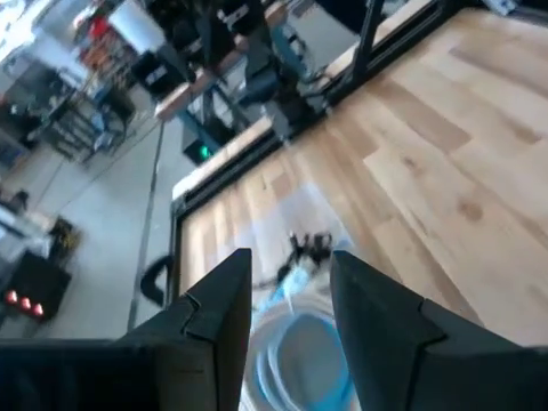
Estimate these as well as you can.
Question: how far is the spot at column 340, row 160 from the spot at column 209, row 56 in real life
[1] 41.3 centimeters [2] 28.6 centimeters
Answer: [2]

Question: Estimate the true distance between the spot at column 153, row 179 and the spot at column 150, row 33.
[1] 79.4 centimeters [2] 129.8 centimeters [3] 212.0 centimeters
Answer: [3]

Question: Distance from camera to the spot at column 153, row 179: does it exceed 200 centimeters?
[1] No [2] Yes
Answer: [2]

